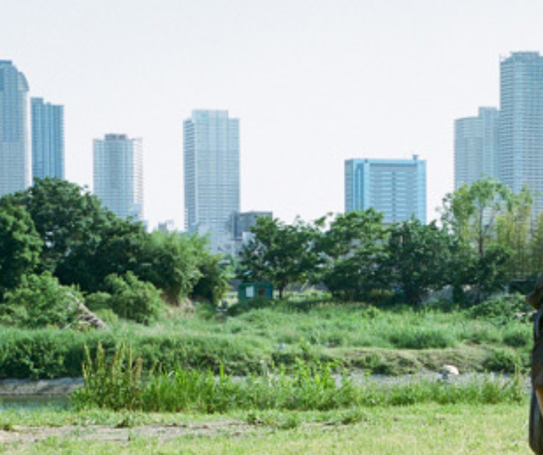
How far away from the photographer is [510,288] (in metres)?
49.5

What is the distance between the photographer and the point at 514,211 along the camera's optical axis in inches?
2135

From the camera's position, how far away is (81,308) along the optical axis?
141 ft

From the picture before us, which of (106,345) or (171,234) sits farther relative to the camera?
(171,234)

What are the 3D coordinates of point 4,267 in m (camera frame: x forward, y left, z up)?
(48.66, 10.39, -1.64)

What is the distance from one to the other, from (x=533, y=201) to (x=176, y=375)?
39.8 m

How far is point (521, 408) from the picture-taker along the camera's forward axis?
1625cm

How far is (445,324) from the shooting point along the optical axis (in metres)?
43.6

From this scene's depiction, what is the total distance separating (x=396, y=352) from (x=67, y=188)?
22835mm

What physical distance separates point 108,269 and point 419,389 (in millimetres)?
37043

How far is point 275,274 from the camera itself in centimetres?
5633

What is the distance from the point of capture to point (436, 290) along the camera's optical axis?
168 ft

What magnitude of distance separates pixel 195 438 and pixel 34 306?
2976 cm

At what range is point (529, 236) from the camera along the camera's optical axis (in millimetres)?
52282

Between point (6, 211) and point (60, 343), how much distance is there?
17.3 m

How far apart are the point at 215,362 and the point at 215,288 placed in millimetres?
22749

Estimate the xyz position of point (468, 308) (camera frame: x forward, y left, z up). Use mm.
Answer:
(48185, -7986, -3277)

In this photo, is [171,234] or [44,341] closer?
[44,341]

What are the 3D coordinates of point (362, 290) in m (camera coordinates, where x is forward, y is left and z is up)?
(53.33, -4.07, -2.82)

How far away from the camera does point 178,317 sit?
51.3 m

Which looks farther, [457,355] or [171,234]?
[171,234]
